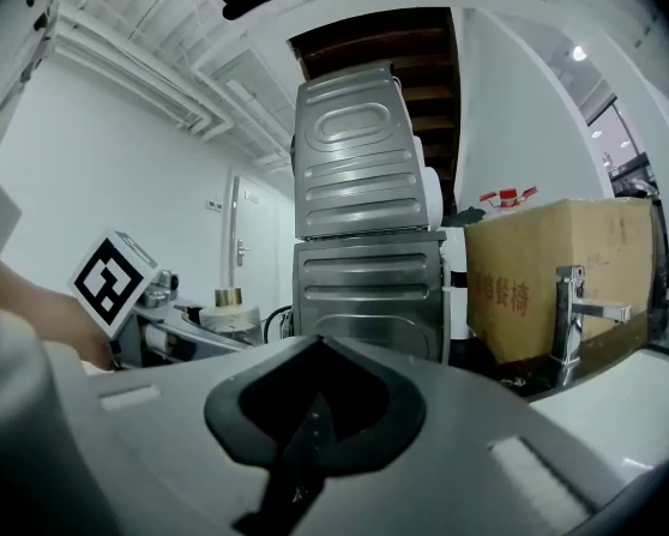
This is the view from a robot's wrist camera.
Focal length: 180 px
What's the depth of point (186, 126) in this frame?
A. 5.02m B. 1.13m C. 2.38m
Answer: B
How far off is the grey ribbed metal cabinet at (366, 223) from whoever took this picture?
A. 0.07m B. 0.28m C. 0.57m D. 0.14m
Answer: C
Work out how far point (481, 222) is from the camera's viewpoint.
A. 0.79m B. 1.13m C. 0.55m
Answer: C
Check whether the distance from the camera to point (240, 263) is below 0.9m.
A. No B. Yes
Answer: A
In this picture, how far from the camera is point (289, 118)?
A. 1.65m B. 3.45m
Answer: A
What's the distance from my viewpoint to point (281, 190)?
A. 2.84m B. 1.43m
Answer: A
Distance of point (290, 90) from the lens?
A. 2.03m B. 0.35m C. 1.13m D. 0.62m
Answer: C
